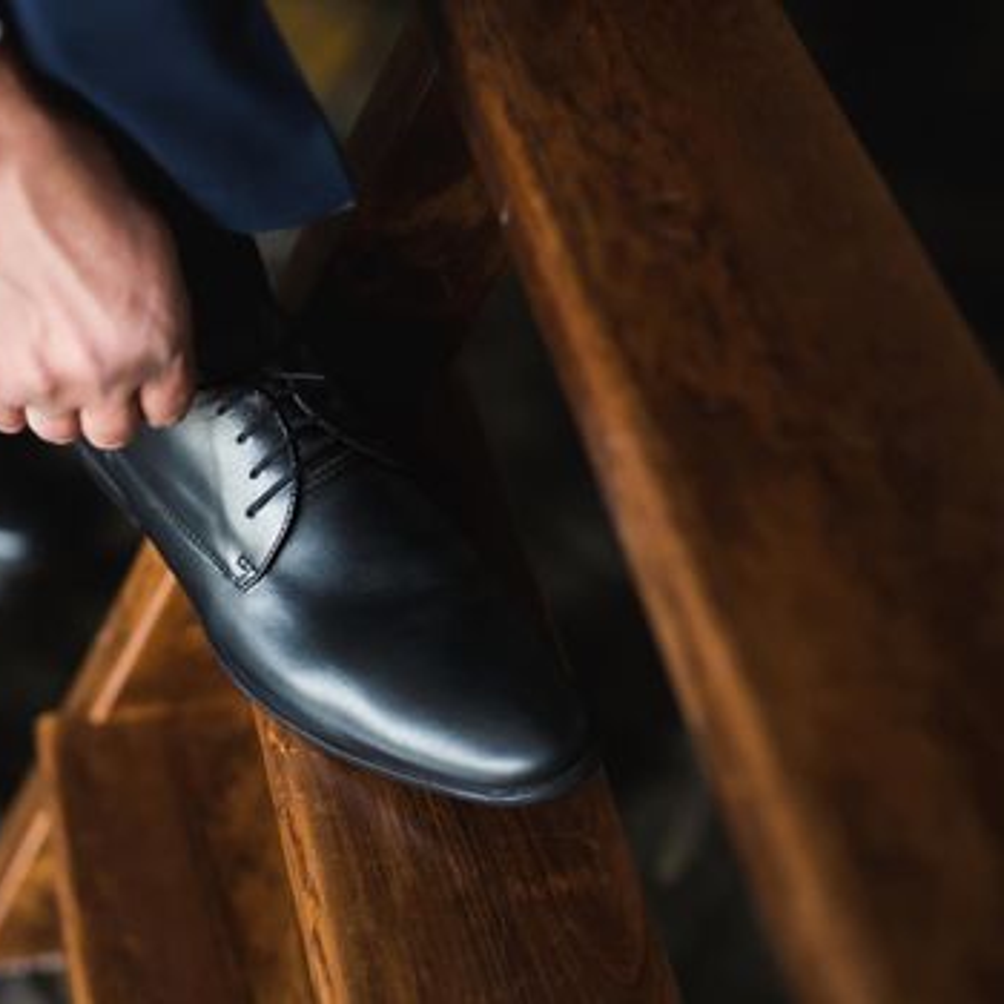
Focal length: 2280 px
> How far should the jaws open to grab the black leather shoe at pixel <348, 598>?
0.087m.
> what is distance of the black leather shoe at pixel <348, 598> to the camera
0.751m.
